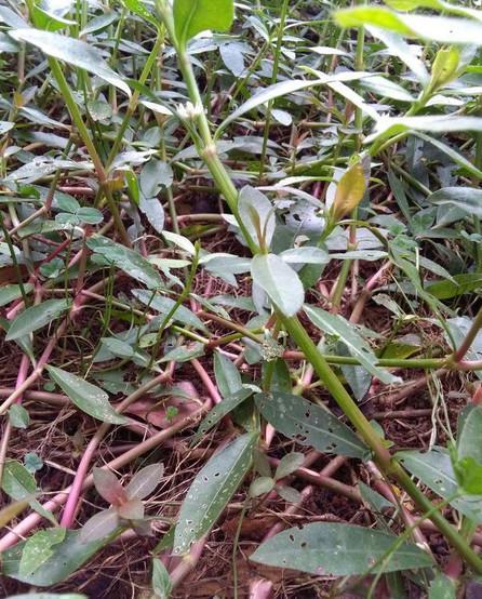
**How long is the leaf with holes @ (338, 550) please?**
7.0 centimetres

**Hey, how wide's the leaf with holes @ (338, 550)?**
2.0 centimetres

